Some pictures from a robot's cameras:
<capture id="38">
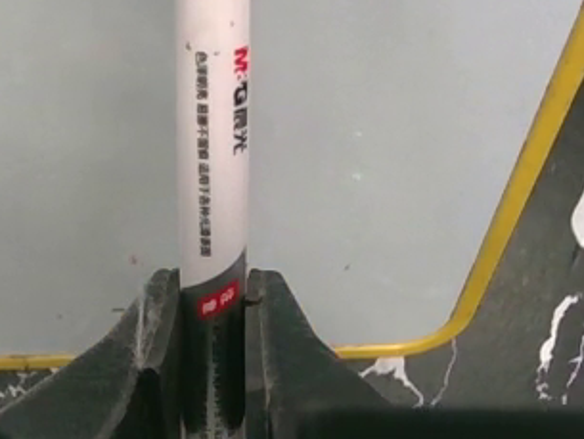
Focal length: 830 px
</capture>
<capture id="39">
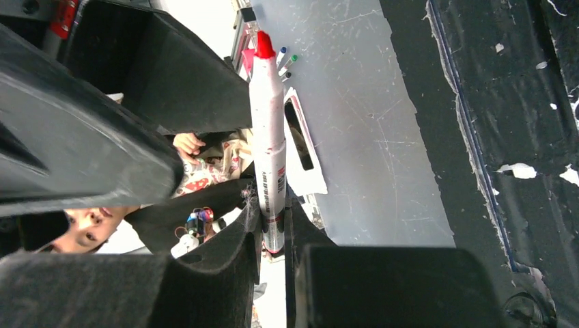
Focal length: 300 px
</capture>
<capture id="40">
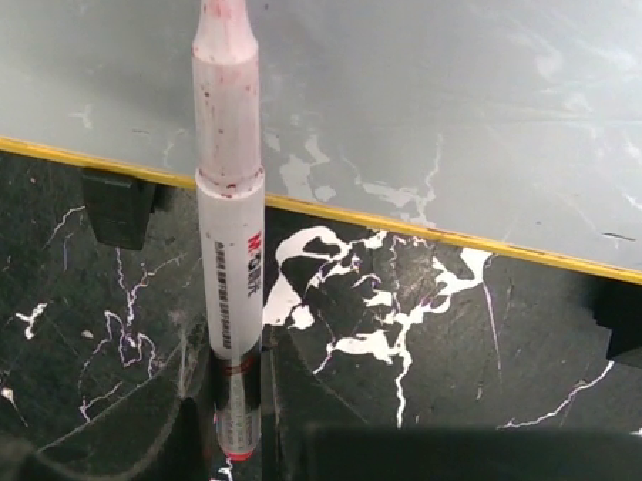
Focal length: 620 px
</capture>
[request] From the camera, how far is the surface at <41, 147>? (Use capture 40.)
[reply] About 13.1 centimetres.
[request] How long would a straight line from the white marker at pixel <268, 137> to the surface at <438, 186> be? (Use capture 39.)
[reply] About 26.5 centimetres.
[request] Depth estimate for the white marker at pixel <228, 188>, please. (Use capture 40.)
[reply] About 8.7 centimetres.
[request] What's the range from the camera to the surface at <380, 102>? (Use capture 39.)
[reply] About 34.1 centimetres.
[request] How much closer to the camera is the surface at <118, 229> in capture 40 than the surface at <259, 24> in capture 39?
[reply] 48.3 centimetres.
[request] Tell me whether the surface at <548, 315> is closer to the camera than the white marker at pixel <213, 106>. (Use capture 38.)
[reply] No.
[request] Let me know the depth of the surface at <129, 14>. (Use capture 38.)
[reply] About 14.2 centimetres.
